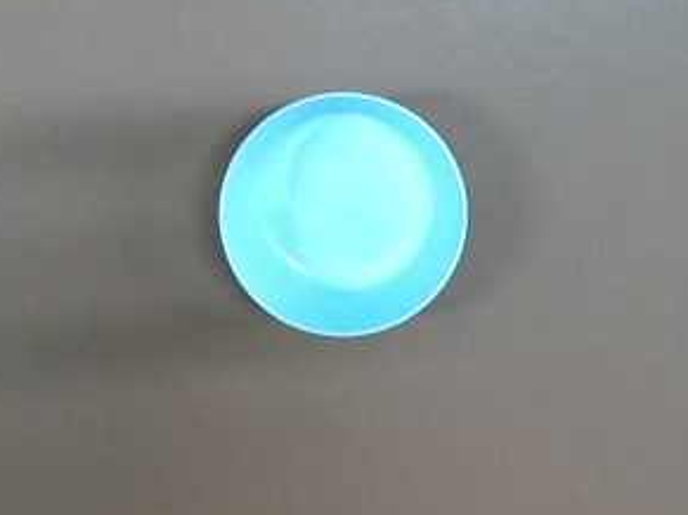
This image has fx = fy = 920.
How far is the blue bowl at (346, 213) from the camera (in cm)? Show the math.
Physical span ≈ 12.6 cm
Edge pixels: (218, 214), (469, 214)
Span in pixels = 469 - 218 = 251 px
Depth = focal length × physical span / span in pixels = 920 × 12.6 / 251 = 46.2 cm
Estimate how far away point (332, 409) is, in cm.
52.1
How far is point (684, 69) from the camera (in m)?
0.46
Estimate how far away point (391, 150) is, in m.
0.47
